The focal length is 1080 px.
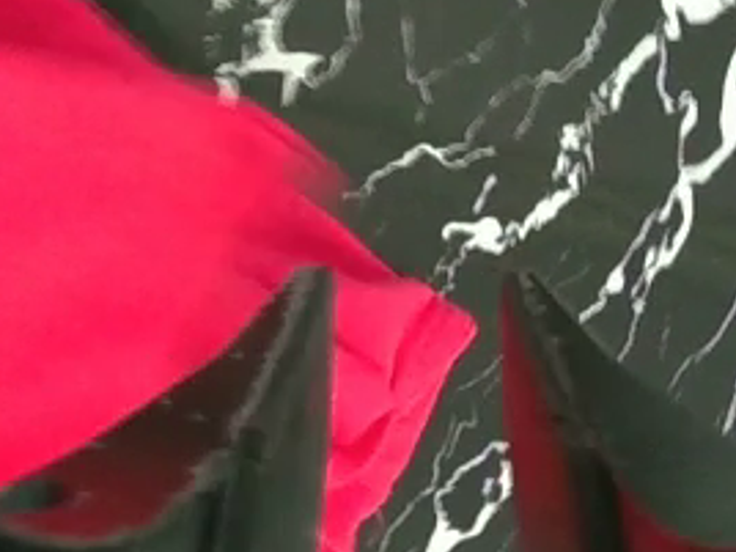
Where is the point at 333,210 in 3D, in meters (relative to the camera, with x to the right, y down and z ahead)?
(-0.009, -0.018, 0.285)

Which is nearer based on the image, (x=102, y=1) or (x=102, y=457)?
(x=102, y=457)

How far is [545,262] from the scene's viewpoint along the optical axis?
1.073 feet

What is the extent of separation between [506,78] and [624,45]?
45 mm

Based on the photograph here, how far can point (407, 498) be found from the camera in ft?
1.07

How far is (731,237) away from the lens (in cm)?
36.7

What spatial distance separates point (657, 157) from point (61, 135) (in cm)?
19.0

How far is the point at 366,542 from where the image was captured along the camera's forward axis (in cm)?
32.2

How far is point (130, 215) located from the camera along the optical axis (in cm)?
24.9

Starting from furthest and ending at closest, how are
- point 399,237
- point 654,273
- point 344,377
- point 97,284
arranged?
point 654,273 → point 399,237 → point 344,377 → point 97,284

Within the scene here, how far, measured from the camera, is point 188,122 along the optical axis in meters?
0.25

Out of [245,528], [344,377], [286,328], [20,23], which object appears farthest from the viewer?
[344,377]

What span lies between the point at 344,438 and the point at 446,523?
2.88 inches

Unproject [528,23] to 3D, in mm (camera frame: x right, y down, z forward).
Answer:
(46, -72, 299)

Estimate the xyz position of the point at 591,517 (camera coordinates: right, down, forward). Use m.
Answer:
(0.015, 0.015, 0.071)

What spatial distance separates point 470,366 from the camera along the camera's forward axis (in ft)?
1.06

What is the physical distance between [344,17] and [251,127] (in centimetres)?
3.7

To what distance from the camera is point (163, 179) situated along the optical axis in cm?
25.0

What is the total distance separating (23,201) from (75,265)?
0.061 ft

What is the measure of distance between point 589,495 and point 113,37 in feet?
0.62

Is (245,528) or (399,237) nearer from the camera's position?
(245,528)

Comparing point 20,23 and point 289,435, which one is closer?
point 289,435

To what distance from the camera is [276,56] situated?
264 mm
